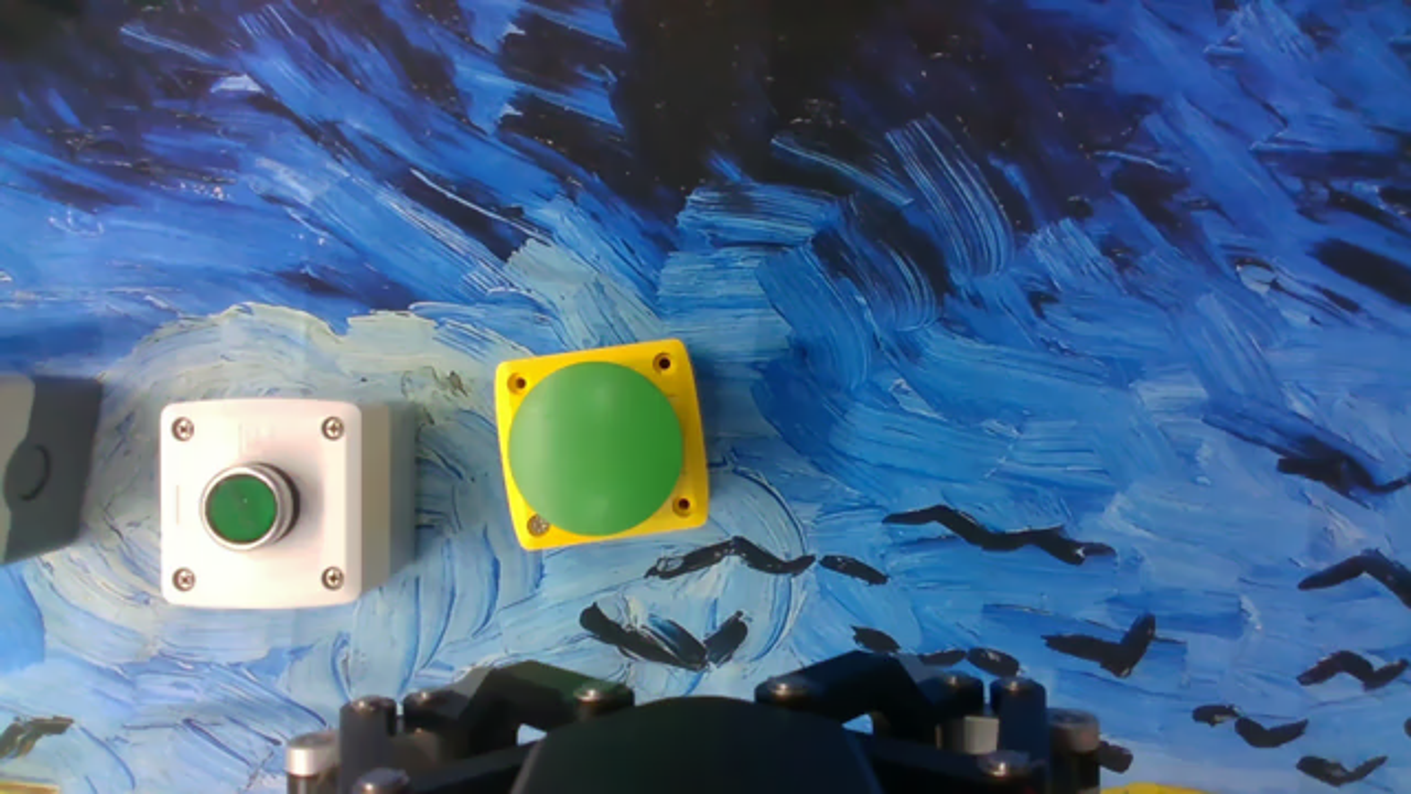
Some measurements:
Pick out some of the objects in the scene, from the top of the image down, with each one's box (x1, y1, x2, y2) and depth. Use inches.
- yellow green push button: [507, 362, 683, 536], 13.3 in
- dark gray box: [0, 375, 101, 565], 15.2 in
- white push button box: [159, 399, 417, 609], 13.3 in
- yellow green push button: [203, 463, 298, 551], 13.3 in

